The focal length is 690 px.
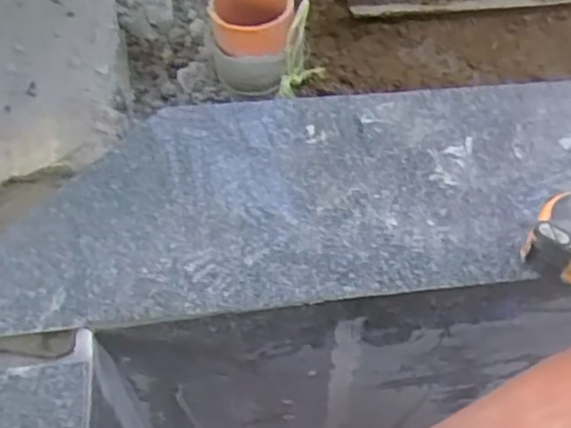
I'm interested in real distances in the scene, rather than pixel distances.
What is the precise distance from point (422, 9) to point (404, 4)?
0.03m

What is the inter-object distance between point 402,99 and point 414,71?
0.20 metres

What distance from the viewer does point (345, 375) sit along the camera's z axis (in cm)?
63.7

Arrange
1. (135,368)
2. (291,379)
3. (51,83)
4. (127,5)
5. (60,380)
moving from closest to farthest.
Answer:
(60,380), (135,368), (291,379), (51,83), (127,5)

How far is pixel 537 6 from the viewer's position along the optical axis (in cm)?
87.0

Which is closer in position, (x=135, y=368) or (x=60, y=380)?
(x=60, y=380)

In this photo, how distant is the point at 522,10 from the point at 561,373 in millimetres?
676

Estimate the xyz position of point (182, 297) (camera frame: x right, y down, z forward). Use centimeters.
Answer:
(-7.5, 6.2, 51.6)

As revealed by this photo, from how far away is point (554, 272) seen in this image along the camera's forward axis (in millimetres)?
520

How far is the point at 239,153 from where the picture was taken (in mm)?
600

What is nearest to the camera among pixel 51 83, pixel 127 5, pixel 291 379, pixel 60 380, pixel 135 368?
pixel 60 380

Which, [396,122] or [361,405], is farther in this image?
[361,405]

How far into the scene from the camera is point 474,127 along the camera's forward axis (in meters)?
0.62

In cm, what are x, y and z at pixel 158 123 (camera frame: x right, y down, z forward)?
(-11.2, -8.1, 62.2)

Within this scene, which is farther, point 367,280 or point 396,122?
point 396,122

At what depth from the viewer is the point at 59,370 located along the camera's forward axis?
483 millimetres

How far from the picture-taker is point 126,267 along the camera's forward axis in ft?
1.75

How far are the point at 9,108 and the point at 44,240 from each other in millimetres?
195

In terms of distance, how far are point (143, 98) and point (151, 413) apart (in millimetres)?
326

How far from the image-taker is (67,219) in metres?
0.56

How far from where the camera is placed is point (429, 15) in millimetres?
850

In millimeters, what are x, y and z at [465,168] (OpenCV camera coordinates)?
(157, -39, 590)

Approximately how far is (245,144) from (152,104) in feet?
0.60
